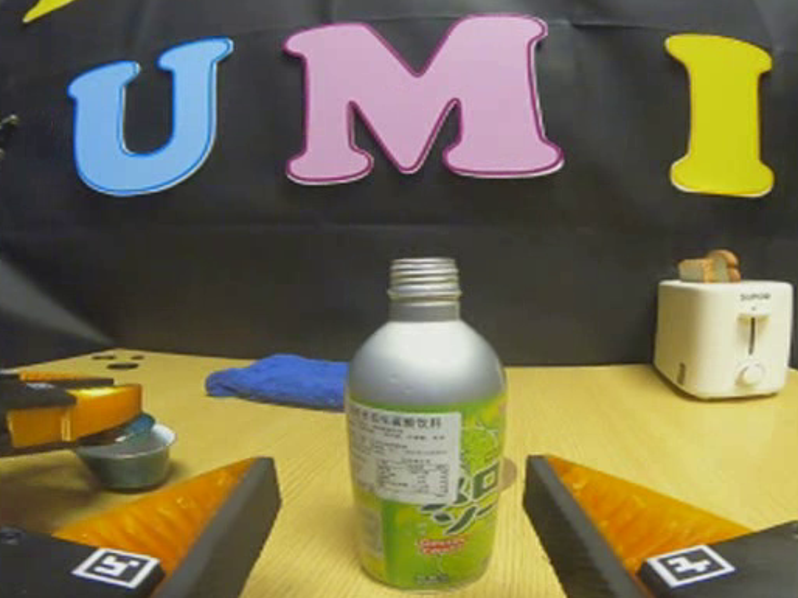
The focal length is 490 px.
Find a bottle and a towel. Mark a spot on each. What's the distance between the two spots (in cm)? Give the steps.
Bottle: at (423, 382), depth ≈ 18.3 cm
Towel: at (284, 378), depth ≈ 61.3 cm
Gap across the image ≈ 18.4 cm
Depth gap = 61.3 − 18.3 = 43.0 cm
Distance = √(gap across the image² + depth gap²) = √(18.4² + 43.0²) = 46.8 cm
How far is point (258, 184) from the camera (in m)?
0.710
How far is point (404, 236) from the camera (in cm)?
70.8
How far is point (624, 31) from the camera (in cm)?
60.5
